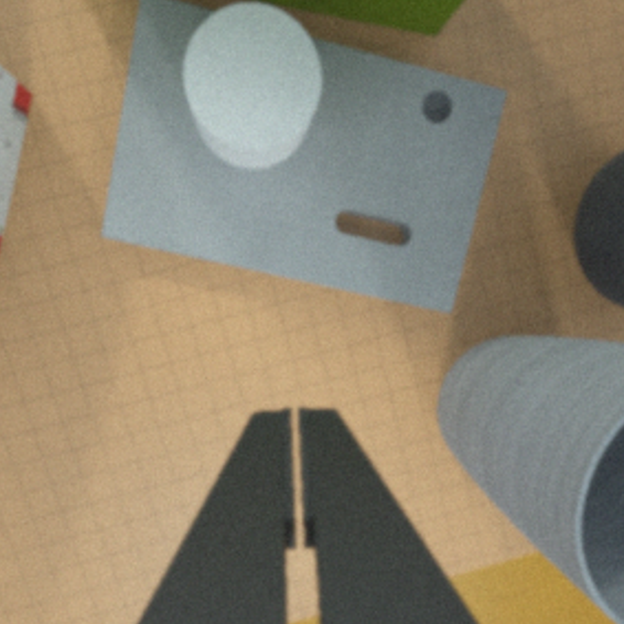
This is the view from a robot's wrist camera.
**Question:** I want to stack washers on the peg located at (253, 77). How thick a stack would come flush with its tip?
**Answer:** 3.4 centimetres

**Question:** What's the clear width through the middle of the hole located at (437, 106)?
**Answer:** 1.3 centimetres

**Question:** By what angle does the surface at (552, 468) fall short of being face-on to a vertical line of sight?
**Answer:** 90°

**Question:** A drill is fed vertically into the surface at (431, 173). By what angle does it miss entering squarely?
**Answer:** 0°

